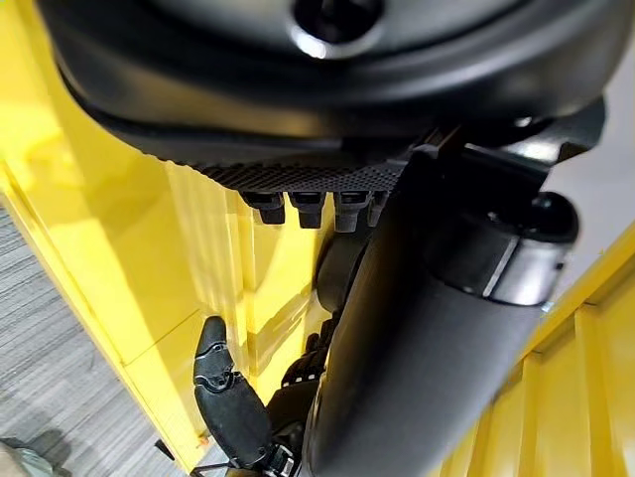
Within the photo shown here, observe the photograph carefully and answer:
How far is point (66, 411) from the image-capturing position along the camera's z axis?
74.0 centimetres

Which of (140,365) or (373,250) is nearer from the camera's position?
(373,250)

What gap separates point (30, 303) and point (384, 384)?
83.2cm

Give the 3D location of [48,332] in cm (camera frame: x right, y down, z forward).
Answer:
(-62.0, 17.9, 65.2)

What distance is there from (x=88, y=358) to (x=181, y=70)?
950 mm

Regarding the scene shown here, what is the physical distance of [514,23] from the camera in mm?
37

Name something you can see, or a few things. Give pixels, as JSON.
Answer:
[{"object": "yellow shelf wall", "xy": [109, 239]}]

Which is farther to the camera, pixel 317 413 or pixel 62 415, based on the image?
pixel 62 415

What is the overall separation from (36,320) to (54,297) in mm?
56

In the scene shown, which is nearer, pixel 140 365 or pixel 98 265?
pixel 98 265

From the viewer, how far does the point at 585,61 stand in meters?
0.040

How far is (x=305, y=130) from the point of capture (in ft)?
0.171

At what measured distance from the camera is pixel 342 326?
0.080m

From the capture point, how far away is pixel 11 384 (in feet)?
2.060

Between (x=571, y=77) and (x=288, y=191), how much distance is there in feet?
0.253

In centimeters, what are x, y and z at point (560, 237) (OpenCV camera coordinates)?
(3.6, -0.2, 4.8)

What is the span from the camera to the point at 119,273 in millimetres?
543

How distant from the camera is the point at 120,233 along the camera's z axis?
1.697ft
